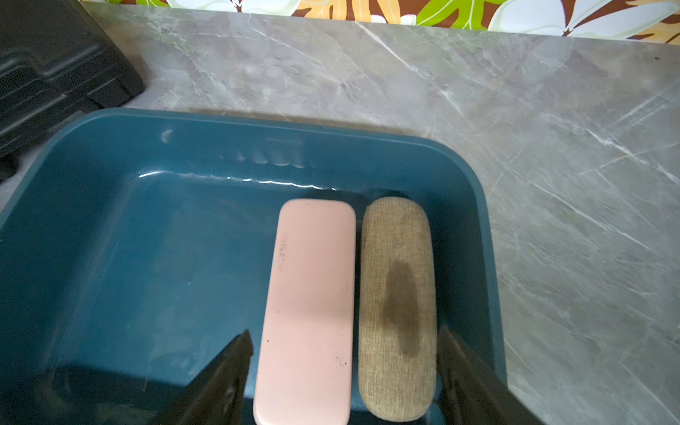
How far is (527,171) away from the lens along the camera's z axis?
26.7 cm

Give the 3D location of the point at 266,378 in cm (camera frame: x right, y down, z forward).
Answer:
(-5.2, 11.2, 17.2)

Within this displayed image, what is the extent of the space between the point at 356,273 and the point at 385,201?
6.6cm

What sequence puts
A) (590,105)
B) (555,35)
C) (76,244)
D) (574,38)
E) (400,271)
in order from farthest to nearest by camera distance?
(555,35)
(574,38)
(590,105)
(76,244)
(400,271)

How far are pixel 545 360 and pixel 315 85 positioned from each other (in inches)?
14.10

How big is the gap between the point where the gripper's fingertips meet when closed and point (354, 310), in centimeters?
10.9

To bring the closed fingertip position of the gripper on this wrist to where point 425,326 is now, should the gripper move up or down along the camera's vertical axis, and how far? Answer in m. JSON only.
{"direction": "down", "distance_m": 0.031}

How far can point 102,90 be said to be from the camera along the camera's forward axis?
10.54 inches

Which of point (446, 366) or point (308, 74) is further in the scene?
point (308, 74)

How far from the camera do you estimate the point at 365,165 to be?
8.69 inches

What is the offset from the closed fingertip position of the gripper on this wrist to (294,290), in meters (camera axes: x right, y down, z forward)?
(-0.036, 0.007, 0.095)

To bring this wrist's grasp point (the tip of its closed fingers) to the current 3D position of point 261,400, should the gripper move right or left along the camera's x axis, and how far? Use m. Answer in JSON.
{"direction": "left", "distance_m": 0.055}

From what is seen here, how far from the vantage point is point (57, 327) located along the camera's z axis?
202 millimetres

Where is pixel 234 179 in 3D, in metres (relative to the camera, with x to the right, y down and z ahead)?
(-0.109, -0.032, 0.249)

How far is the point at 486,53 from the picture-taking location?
1.077 feet

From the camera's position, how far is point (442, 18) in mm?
360

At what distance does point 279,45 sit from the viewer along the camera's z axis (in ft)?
1.09

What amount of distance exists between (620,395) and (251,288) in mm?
325

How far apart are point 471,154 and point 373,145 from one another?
5.68 inches

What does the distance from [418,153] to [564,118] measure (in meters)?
0.24

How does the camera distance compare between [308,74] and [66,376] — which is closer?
[66,376]

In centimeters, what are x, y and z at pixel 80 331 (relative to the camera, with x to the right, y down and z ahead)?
(-22.5, 9.7, 20.8)

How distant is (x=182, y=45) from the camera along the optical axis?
0.33m

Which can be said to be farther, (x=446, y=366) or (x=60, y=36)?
(x=60, y=36)

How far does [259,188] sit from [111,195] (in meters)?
0.14

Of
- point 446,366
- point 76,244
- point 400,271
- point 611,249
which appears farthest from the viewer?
point 611,249

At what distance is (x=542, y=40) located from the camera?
13.28 inches
